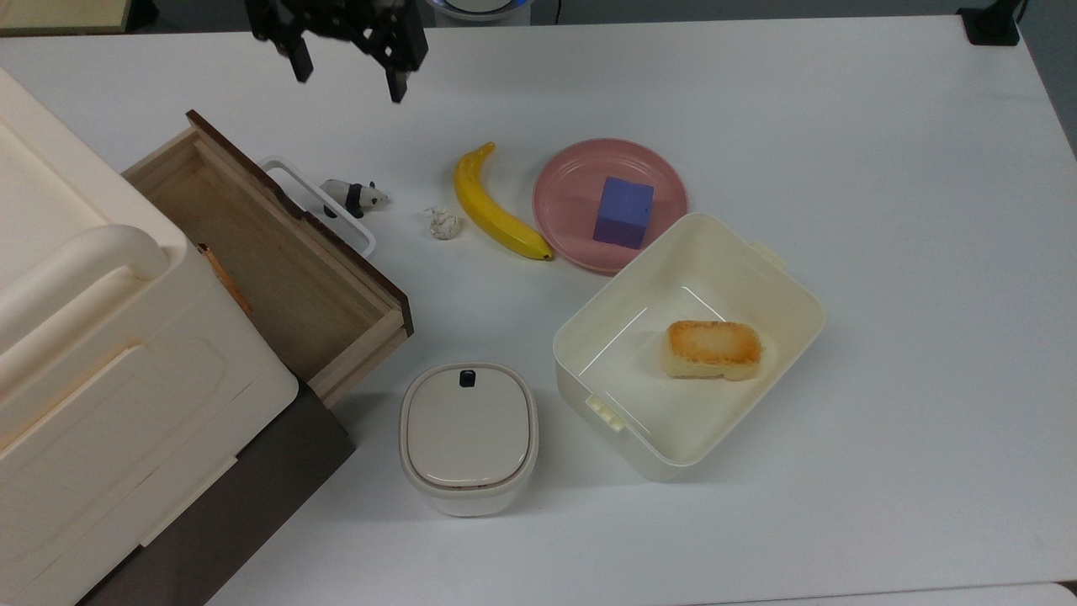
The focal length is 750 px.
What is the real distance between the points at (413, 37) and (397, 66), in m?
0.032
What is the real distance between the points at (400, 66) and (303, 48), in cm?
10.1
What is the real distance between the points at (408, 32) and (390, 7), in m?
0.024
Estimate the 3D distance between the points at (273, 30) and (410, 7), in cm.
13.4
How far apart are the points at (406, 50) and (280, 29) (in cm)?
12.4
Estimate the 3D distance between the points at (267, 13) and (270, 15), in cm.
0.3
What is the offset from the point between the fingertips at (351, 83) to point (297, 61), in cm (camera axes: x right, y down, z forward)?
-4.4, -1.5, -1.7
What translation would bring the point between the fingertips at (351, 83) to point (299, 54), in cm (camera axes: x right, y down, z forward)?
-4.2, -2.2, -1.5
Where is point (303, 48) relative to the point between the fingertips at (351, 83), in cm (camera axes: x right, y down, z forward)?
-3.9, -2.8, -1.4
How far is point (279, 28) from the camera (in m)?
0.648
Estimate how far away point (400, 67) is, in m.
0.639
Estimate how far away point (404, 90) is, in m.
0.662
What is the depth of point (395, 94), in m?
0.665
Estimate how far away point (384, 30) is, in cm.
62.7
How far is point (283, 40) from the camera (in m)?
0.644
